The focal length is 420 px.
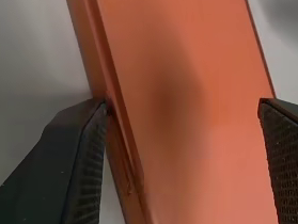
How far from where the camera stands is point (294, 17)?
0.652ft

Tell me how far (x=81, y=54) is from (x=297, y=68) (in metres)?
0.12

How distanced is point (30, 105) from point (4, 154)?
13 mm

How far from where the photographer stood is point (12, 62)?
0.10 meters

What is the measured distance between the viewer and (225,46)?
0.14 m

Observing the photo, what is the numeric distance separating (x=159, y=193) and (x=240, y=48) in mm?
62

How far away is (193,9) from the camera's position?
0.13m

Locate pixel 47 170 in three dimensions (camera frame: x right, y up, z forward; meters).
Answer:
(-0.017, -0.010, 0.073)

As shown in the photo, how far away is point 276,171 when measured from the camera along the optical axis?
4.02 inches

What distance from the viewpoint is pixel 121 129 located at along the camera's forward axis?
0.10 meters

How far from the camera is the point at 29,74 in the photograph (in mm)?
99

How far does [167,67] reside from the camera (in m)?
0.12

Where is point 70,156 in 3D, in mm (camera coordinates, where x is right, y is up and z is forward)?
(-14, -8, 77)

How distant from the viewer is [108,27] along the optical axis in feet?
0.34

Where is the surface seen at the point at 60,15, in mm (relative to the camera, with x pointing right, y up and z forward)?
(-23, 25, 107)
